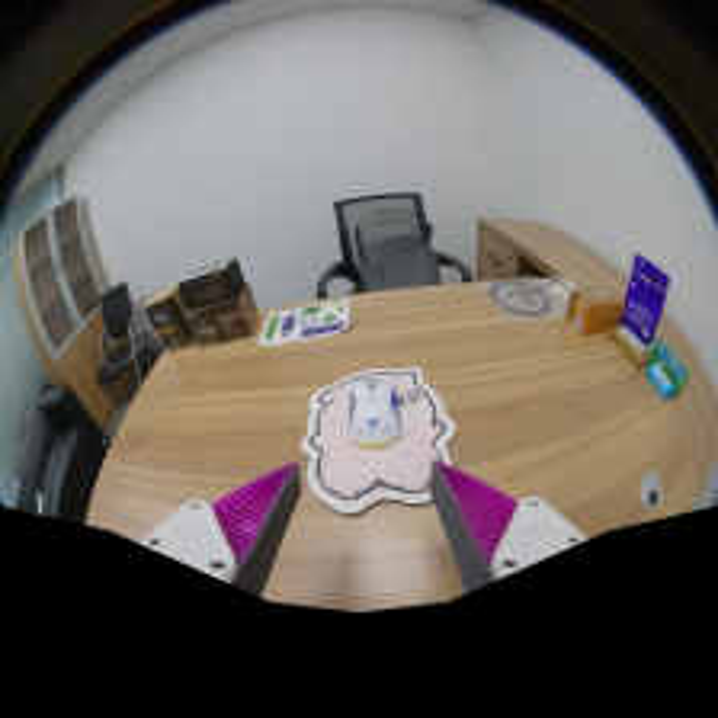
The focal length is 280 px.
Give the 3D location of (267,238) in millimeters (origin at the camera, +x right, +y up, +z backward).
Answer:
(-578, 752, -1587)

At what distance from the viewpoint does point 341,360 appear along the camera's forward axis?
0.489 m

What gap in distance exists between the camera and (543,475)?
26.1cm

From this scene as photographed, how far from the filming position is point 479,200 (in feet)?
4.694

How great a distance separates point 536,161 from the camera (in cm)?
112.2

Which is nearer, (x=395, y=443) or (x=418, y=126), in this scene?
(x=395, y=443)

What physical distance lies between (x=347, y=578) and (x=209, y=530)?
0.216 meters

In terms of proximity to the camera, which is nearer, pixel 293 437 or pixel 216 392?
pixel 293 437

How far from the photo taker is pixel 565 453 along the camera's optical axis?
0.894 ft

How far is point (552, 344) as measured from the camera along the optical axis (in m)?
0.431

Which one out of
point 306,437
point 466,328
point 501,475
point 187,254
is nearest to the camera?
point 501,475

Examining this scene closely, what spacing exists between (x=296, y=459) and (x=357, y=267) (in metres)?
1.073

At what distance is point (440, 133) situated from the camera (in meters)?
1.169

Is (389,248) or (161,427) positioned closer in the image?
(161,427)

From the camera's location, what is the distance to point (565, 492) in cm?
23.4

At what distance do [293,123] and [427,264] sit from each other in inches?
45.48

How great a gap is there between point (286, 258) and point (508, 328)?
152.3 centimetres

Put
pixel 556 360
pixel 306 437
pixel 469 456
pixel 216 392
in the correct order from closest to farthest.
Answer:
pixel 469 456 → pixel 306 437 → pixel 556 360 → pixel 216 392

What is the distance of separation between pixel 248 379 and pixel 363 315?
0.271 metres

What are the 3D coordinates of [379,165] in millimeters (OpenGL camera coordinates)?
(116, 1105, -1324)

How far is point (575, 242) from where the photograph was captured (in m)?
0.910

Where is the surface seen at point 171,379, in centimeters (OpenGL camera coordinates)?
(-42.1, -4.8, -52.4)

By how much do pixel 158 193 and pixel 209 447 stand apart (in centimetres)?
193.4
